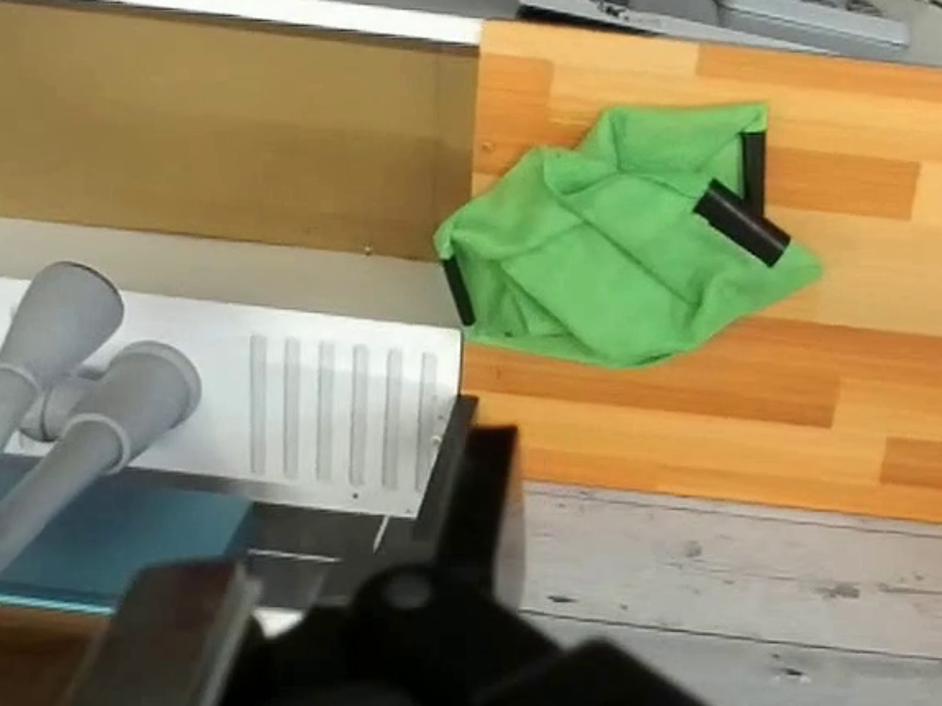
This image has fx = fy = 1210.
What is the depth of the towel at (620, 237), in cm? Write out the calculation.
Actual size ≈ 11.4 cm
Edges: (585, 135), (663, 361)
Apparent size = √((663 - 585)² + (361 - 135)²) = 239 px
Depth = focal length · actual size / apparent size = 1210 · 11.4 / 239 = 57.7 cm
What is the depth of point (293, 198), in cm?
71.9
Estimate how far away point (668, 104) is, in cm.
58.0
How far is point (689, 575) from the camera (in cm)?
58.4
